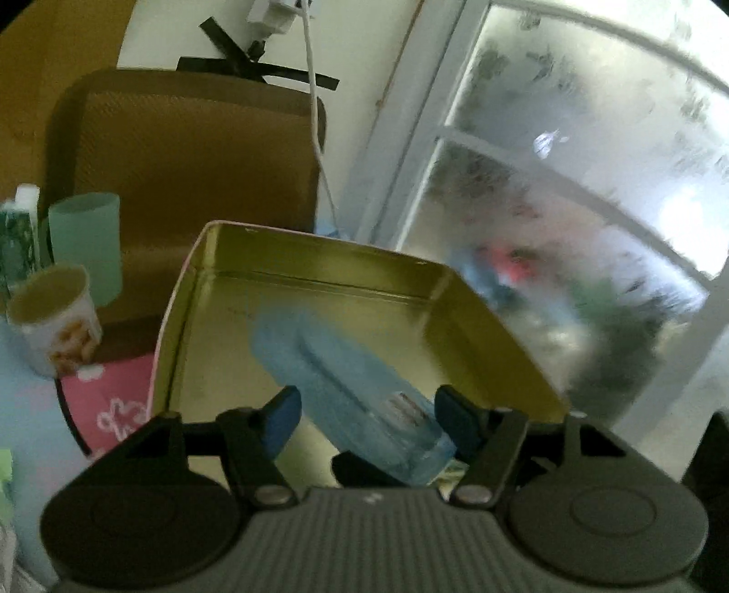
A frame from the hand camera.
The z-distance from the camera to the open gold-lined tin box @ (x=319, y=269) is 38 cm.
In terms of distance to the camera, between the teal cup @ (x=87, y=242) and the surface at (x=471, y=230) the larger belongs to the surface at (x=471, y=230).
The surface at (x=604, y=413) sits 39 cm from the camera.
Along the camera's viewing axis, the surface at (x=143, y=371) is 21 cm out.
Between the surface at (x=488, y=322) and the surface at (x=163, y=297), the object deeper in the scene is the surface at (x=488, y=322).
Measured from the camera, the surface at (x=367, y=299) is 41 cm away.
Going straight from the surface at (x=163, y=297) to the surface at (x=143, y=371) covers 10 cm.
